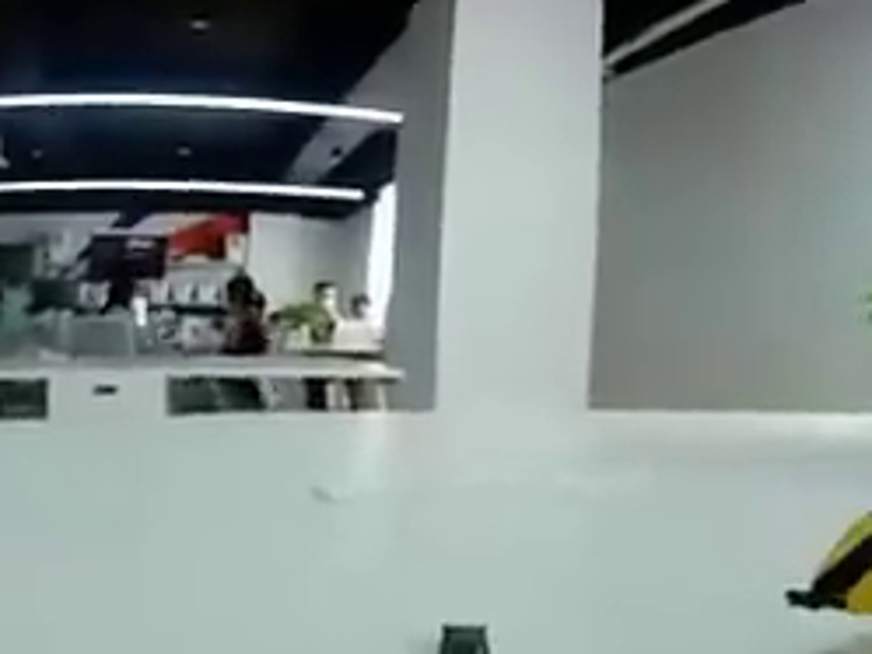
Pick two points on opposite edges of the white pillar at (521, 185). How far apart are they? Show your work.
Physical size ≈ 85.6 cm
Endpoints: (397, 185), (597, 185)
Apparent size = 597 − 397 = 200 px
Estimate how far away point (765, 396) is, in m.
3.046
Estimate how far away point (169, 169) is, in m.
4.856
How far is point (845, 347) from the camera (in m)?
2.655
